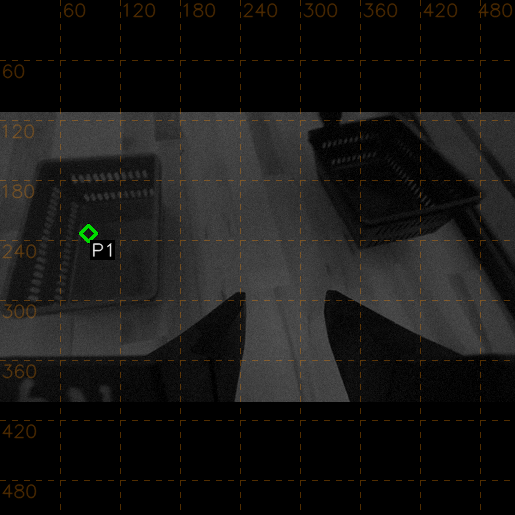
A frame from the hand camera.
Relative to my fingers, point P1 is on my left.
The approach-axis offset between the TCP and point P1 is 181 millimetres.
